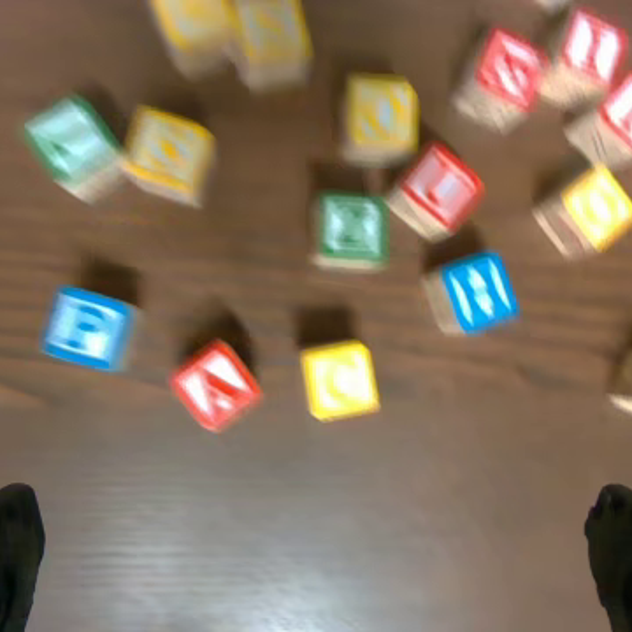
1. Can you confirm the jaws are lined up with the yellow-topped block near (x=343, y=394) to within 2 in?
no
2. Along the approach axis, how far is the yellow-topped block near (x=343, y=394) ahead of the jaws? Report lengths in inches. Digits only.
5.8
